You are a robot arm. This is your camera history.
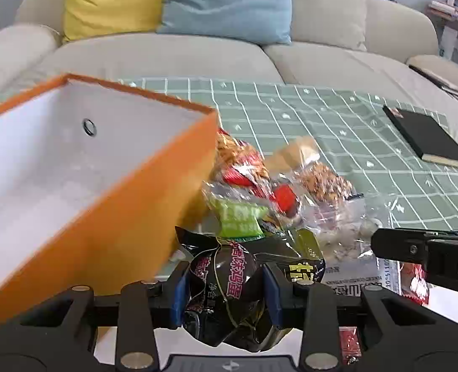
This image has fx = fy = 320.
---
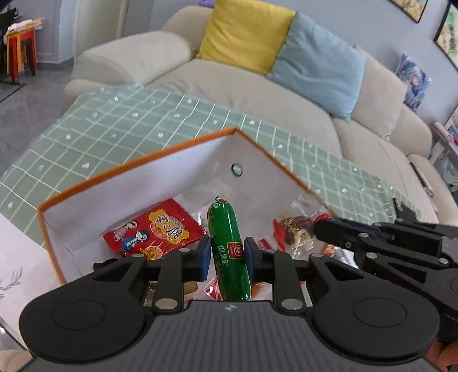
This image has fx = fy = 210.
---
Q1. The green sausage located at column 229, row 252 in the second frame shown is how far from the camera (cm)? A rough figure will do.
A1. About 13 cm

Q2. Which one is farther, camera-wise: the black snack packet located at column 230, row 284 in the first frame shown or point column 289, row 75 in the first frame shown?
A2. Point column 289, row 75 in the first frame shown

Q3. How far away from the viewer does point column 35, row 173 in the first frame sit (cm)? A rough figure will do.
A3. About 33 cm

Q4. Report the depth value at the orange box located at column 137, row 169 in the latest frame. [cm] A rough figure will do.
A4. About 22 cm

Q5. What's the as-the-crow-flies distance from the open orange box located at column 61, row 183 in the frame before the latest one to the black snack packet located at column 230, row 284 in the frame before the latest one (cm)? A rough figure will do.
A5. About 30 cm

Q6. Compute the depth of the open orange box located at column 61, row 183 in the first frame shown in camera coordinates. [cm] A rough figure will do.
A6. About 34 cm

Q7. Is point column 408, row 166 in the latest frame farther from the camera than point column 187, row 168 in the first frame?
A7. Yes

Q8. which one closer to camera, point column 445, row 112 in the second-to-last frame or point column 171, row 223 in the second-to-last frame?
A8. Point column 171, row 223 in the second-to-last frame

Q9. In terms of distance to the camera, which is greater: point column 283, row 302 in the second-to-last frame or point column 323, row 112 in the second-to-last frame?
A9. Point column 323, row 112 in the second-to-last frame

